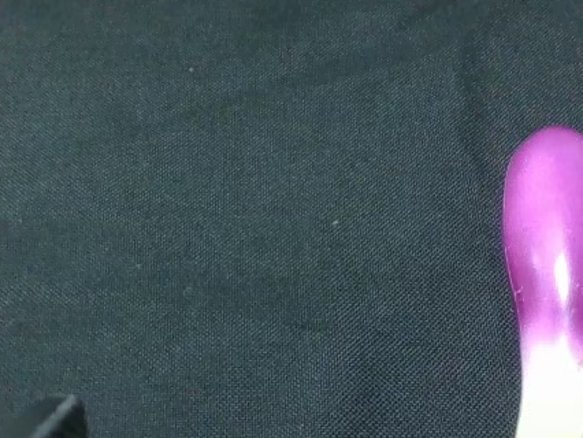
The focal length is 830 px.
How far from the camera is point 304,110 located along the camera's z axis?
0.462 m

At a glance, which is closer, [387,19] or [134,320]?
[134,320]

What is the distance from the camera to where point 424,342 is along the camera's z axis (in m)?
0.383

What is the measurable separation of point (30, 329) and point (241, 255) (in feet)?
0.344

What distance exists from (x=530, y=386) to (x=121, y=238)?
0.209 meters

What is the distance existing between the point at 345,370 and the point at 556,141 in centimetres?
14.9

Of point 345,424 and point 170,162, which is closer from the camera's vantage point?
point 345,424

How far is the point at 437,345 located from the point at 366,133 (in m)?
0.129

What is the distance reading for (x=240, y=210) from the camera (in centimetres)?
42.8

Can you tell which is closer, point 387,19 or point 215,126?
point 215,126

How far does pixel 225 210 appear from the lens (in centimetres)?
42.9

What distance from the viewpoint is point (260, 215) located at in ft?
1.396

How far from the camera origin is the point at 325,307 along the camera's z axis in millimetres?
395

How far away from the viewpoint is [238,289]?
0.403m

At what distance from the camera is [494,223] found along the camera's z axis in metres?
0.417

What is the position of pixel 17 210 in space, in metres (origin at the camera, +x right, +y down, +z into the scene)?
(-0.141, -0.004, 0.434)

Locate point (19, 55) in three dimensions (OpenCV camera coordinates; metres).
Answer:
(-0.158, -0.095, 0.493)

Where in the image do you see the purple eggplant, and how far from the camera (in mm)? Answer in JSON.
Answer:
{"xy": [564, 297], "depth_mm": 353}
